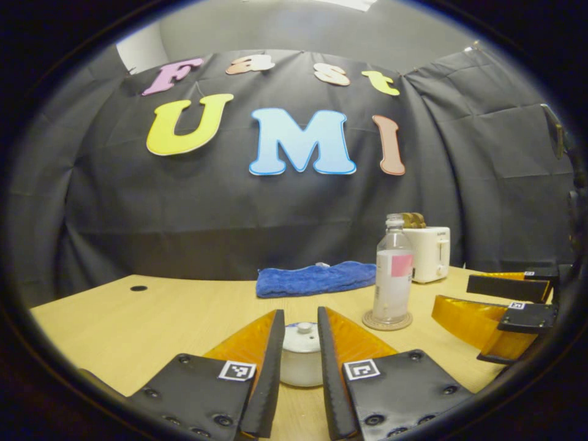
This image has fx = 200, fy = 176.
the bottle @ x=393, y=275 z distance from camera (cm): 26
farther one between the coaster @ x=387, y=321 and the spot at x=174, y=254: spot at x=174, y=254
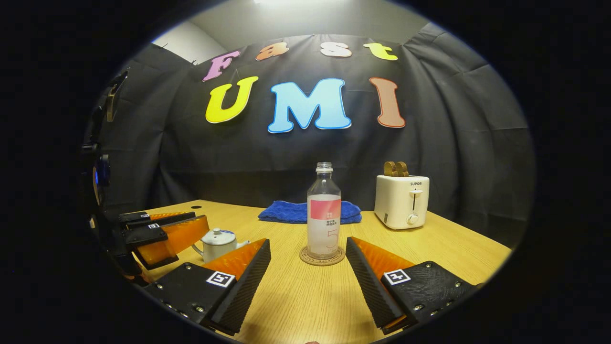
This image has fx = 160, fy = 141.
the round coaster @ x=322, y=256 z distance from camera (cm): 25
farther one between the folded blue towel @ x=286, y=212 and the spot at x=407, y=220: folded blue towel @ x=286, y=212
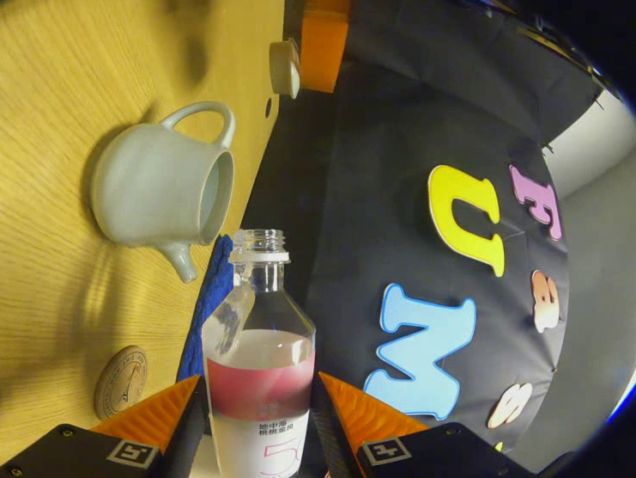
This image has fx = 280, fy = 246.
the teapot @ x=161, y=195 z distance from camera (cm): 9
farther one between the spot at x=264, y=299 and the spot at x=396, y=160: spot at x=396, y=160
